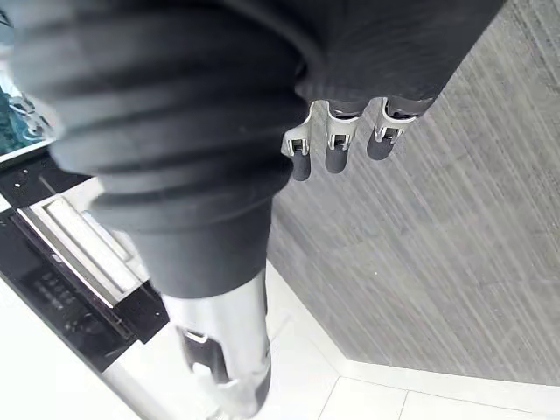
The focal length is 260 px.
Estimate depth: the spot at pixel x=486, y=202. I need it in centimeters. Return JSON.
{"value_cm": 61.7}
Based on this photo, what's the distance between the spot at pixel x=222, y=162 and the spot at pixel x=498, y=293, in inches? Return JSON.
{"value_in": 38.1}
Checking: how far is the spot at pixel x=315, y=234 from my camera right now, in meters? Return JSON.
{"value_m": 1.031}
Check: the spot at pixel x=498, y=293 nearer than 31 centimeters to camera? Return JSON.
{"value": false}
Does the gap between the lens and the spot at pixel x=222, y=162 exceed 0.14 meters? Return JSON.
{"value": false}
